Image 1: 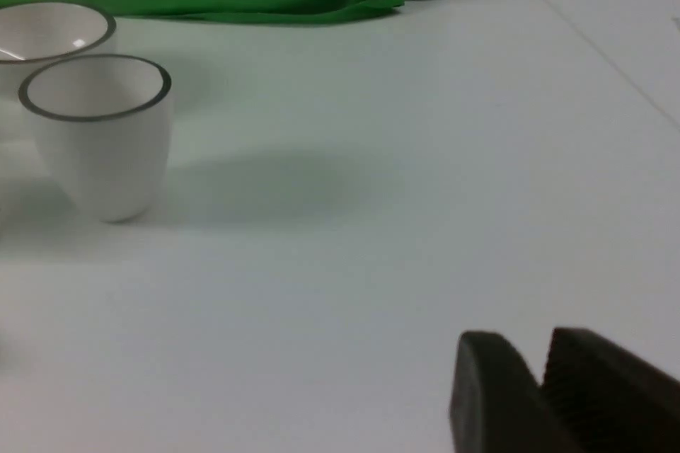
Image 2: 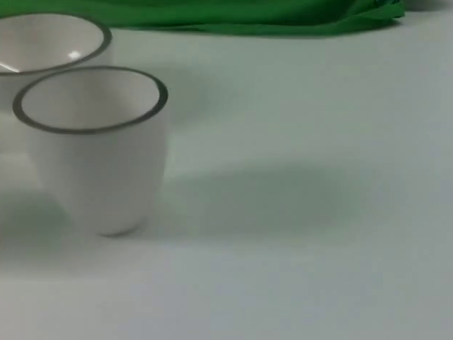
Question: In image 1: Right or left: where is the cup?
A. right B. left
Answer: B.

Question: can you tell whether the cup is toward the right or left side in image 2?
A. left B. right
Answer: A.

